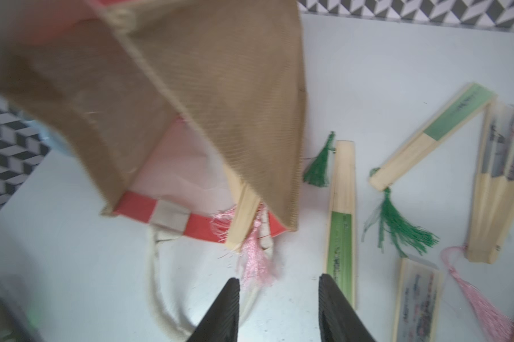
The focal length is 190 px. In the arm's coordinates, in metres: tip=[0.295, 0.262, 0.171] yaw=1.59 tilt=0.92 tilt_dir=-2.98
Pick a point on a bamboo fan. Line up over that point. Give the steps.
Bamboo fan: at (244, 219)
Going straight down, the gripper lands at: (286, 278)
Gap right in the picture ≈ -0.047 m
Gap up in the picture ≈ 0.061 m
Picture right, in the arm's axes = (cos(yaw), sin(yaw)) = (cos(1.59), sin(1.59)) = (-0.019, 1.000)
Picture up, in the arm's axes = (-sin(yaw), cos(yaw)) = (-1.000, -0.019)
Move = gap right × picture right + gap up × picture up = -0.047 × (-0.019, 1.000) + 0.061 × (-1.000, -0.019) = (-0.060, -0.048) m
Target = tip + move = (0.295, 0.262) + (-0.060, -0.048) = (0.235, 0.214) m
Length of the move = √((-0.060)² + (-0.048)²) = 0.077 m
Lined up already (within 0.02 m)? 0.077 ≥ 0.02, so no
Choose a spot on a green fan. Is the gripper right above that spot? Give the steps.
Green fan: at (342, 225)
Going straight down, the gripper lands at: (286, 278)
Gap right in the picture ≈ 0.074 m
Gap up in the picture ≈ 0.058 m
Picture right, in the arm's axes = (cos(yaw), sin(yaw)) = (cos(1.59), sin(1.59)) = (-0.019, 1.000)
Picture up, in the arm's axes = (-sin(yaw), cos(yaw)) = (-1.000, -0.019)
Move = gap right × picture right + gap up × picture up = 0.074 × (-0.019, 1.000) + 0.058 × (-1.000, -0.019) = (-0.059, 0.073) m
Target = tip + move = (0.295, 0.262) + (-0.059, 0.073) = (0.236, 0.335) m
Length of the move = √((-0.059)² + 0.073²) = 0.094 m
Lined up (within 0.02 m)? 0.094 ≥ 0.02, so no
